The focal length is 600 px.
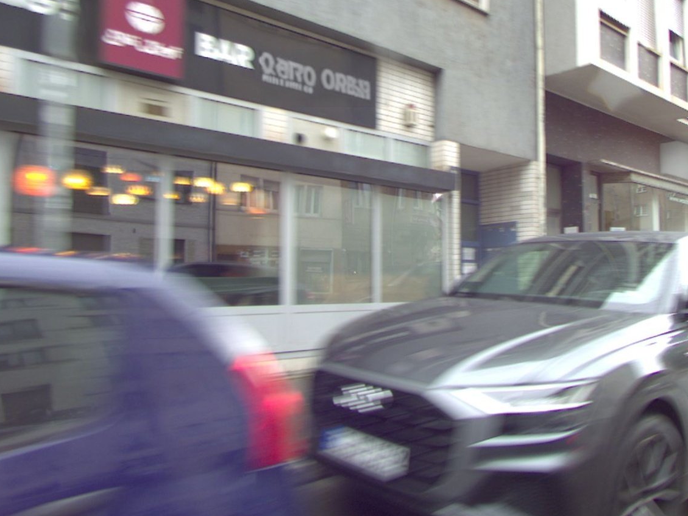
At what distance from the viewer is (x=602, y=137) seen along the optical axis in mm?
12745

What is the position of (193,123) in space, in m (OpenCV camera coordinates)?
(-1.69, -1.46, 6.87)

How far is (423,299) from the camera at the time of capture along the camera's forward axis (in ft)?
13.1

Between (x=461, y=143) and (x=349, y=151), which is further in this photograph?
(x=461, y=143)

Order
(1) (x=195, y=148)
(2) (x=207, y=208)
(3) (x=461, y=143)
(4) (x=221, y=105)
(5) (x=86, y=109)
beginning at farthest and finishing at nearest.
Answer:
1. (3) (x=461, y=143)
2. (2) (x=207, y=208)
3. (4) (x=221, y=105)
4. (1) (x=195, y=148)
5. (5) (x=86, y=109)

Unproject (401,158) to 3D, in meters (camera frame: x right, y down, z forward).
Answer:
(0.86, -1.43, 8.92)

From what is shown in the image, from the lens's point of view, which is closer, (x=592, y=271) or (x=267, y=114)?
(x=592, y=271)

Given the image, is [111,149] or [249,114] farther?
[249,114]

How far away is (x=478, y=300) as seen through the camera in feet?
12.3

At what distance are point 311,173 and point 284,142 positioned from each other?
52 cm

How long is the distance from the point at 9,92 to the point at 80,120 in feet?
2.06

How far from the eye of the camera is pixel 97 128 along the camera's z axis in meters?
5.78

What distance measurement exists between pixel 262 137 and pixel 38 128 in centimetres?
228

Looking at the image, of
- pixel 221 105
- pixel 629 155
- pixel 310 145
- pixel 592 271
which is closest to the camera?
pixel 592 271

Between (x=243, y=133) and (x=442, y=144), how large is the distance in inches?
143

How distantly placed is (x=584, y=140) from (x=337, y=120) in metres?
6.42

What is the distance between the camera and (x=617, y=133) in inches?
519

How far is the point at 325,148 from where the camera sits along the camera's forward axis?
7.46m

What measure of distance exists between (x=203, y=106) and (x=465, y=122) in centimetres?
434

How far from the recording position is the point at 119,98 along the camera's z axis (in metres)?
6.38

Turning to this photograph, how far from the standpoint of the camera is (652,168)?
1418cm

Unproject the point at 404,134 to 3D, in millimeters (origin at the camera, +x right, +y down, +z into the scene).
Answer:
(916, -1770, 8958)

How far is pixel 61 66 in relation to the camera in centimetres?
368
